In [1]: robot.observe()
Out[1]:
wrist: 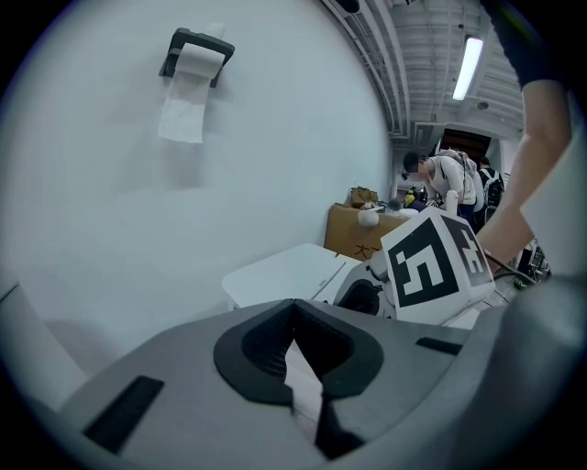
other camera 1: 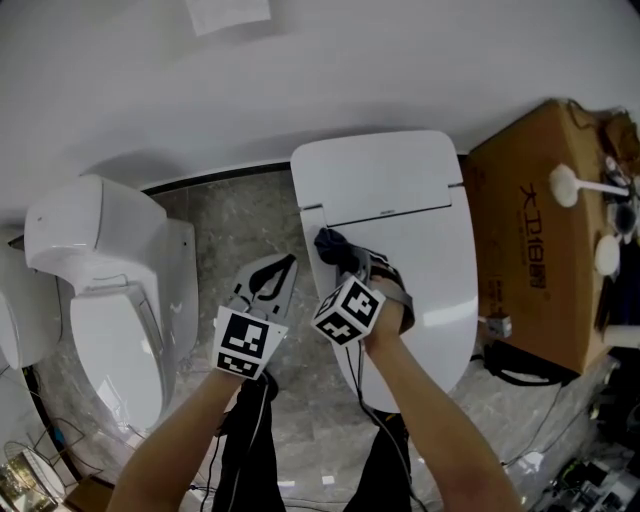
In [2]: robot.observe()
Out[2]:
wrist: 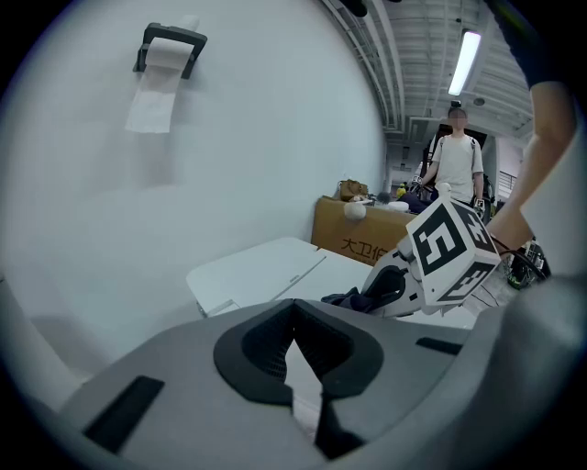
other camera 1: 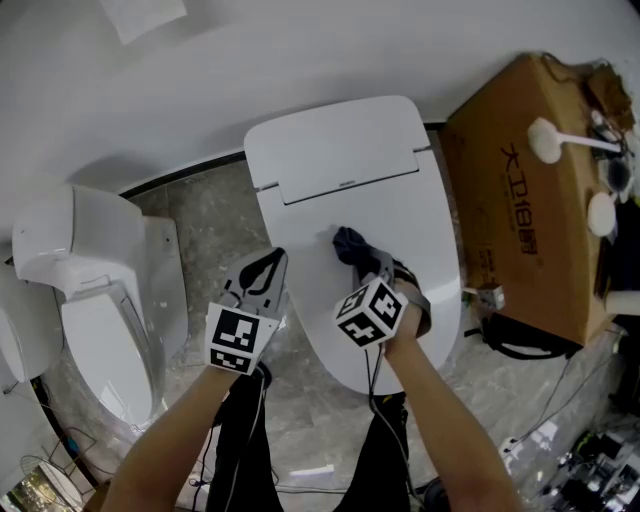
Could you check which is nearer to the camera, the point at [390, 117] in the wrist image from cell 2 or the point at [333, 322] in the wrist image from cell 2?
The point at [333, 322] in the wrist image from cell 2
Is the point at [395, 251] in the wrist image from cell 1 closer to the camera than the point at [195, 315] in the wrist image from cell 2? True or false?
True
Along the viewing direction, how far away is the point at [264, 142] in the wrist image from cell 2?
19 inches
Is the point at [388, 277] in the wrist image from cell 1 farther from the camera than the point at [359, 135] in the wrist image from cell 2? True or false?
False
